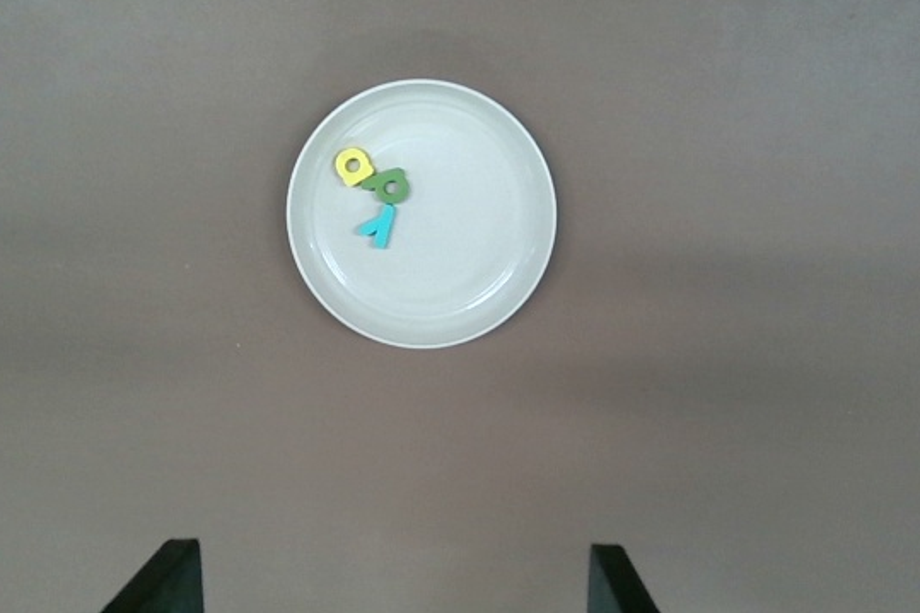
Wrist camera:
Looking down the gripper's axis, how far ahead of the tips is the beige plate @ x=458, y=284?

The along-axis distance from the fingertips to the beige plate @ x=458, y=284 works out to 36.3 centimeters.

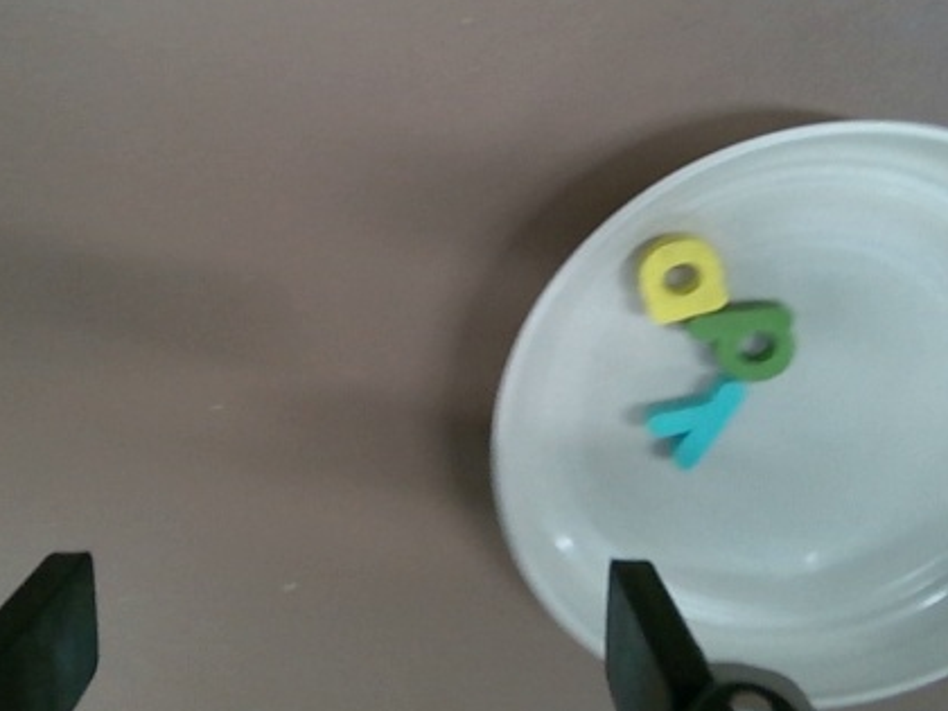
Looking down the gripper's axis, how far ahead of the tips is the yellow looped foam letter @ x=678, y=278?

The along-axis distance from the fingertips to the yellow looped foam letter @ x=678, y=278 works out to 10.8 centimeters.

